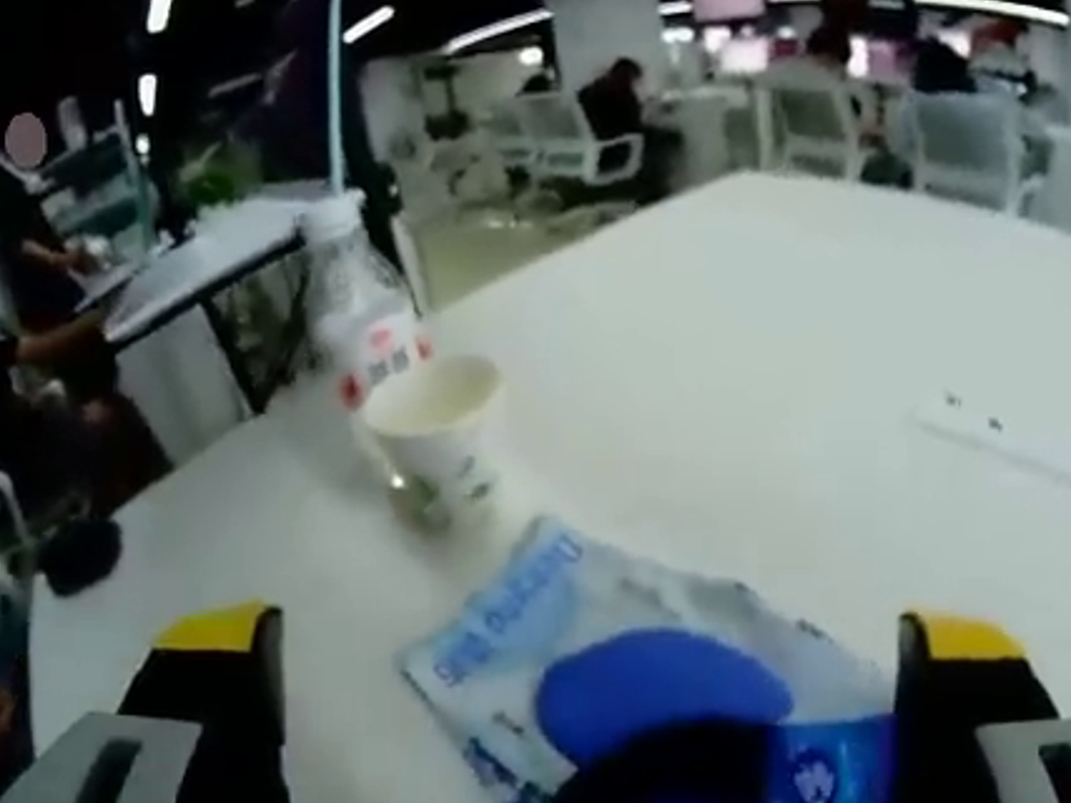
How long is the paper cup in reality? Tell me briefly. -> Best guess, 85 mm.
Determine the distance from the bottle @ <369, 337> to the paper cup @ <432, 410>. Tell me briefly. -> Best guess: 51 mm.
